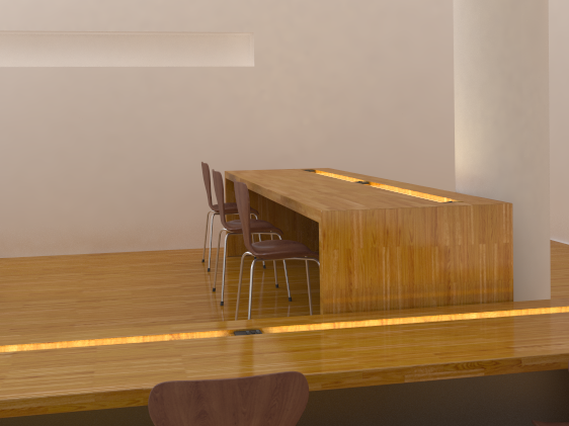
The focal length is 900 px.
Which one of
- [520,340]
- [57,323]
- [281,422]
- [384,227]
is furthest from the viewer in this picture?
[57,323]

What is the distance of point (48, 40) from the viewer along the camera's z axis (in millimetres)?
6787

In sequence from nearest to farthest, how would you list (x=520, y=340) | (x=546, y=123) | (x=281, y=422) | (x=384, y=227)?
1. (x=281, y=422)
2. (x=520, y=340)
3. (x=384, y=227)
4. (x=546, y=123)

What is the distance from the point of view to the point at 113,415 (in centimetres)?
318

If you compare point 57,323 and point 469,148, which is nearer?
point 469,148

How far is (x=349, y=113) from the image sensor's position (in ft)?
23.0

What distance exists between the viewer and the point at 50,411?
242cm

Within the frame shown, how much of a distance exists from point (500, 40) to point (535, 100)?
0.31 metres

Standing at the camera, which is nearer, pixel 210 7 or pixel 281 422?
pixel 281 422

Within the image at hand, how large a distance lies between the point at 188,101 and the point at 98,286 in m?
1.96

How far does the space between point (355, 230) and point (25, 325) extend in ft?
6.14

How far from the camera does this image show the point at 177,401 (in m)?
2.19

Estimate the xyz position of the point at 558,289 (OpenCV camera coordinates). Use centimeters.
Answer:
(150, 42, 487)

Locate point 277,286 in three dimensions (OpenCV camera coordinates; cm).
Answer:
(-4, 42, 516)

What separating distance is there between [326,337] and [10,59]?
4.64 m

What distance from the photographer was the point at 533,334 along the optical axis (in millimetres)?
2913

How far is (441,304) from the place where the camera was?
342 cm

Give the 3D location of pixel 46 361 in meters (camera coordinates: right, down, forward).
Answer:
(-0.71, 0.44, 2.76)

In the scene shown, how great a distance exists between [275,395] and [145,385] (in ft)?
1.44

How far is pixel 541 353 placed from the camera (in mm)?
2672

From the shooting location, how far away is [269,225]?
5030 millimetres

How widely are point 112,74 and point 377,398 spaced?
4077 mm
